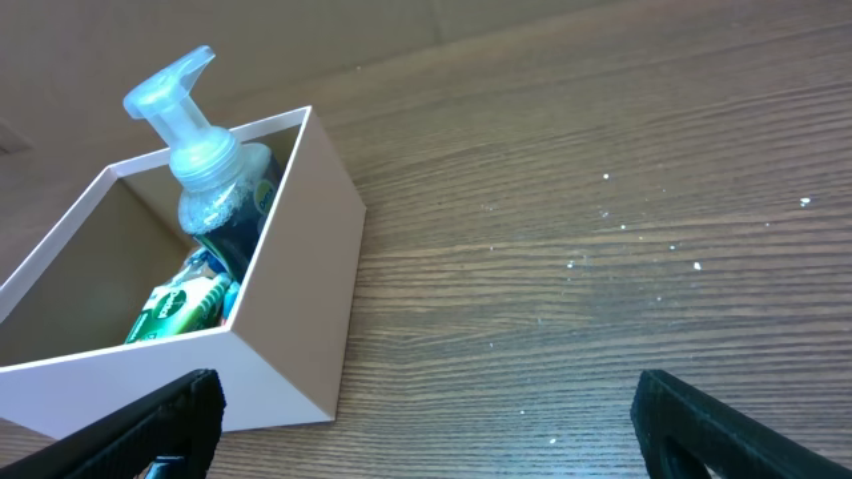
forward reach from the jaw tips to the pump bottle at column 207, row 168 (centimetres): 17.2
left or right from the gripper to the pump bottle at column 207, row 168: left
